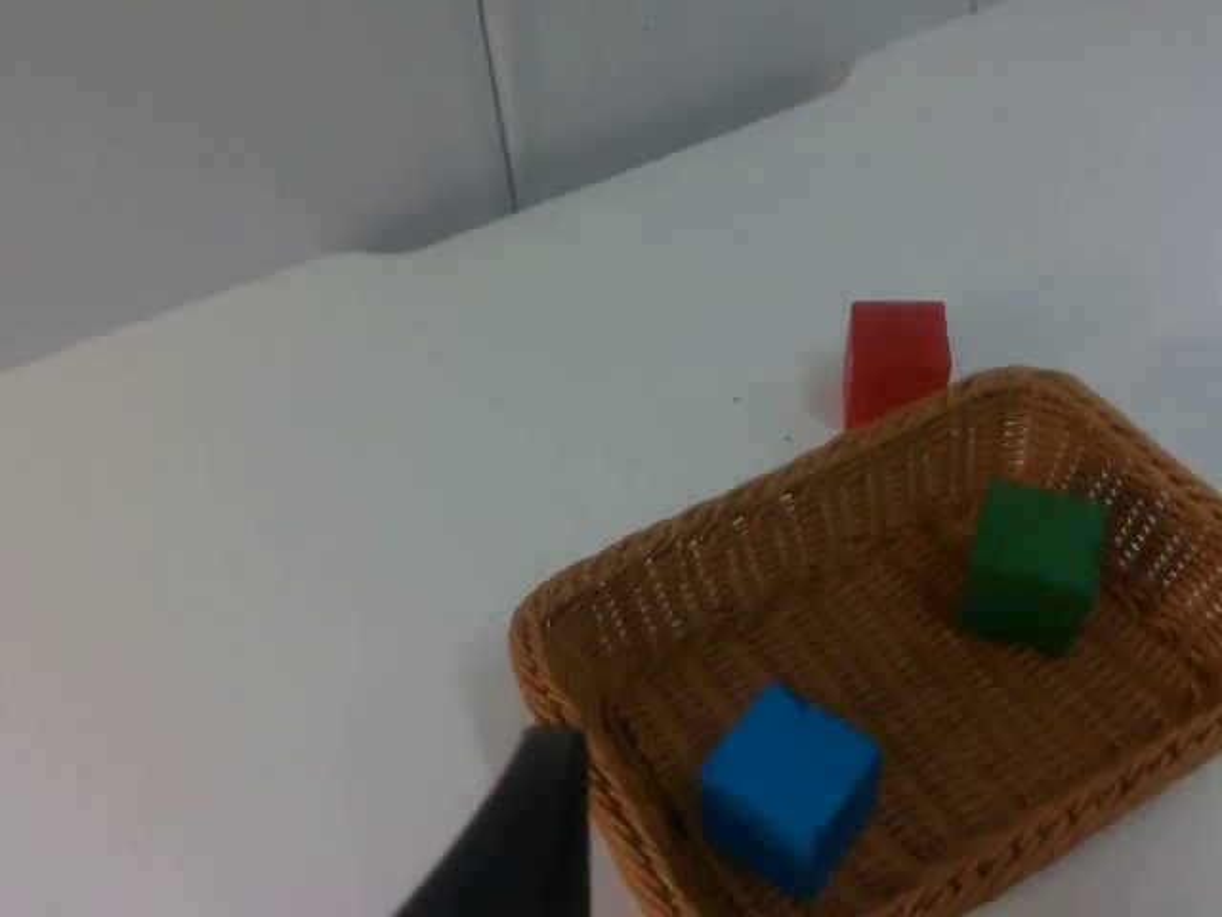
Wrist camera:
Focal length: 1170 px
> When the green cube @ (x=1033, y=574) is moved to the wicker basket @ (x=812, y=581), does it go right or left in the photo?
Left.
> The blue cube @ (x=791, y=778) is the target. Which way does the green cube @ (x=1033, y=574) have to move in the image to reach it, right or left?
Left.
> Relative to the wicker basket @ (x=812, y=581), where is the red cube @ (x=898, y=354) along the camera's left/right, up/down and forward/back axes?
Right 5.0 cm, up 11.0 cm and forward 4.4 cm.
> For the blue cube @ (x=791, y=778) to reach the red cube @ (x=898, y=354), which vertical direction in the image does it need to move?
Up.
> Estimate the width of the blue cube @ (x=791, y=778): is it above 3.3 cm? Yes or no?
Yes.
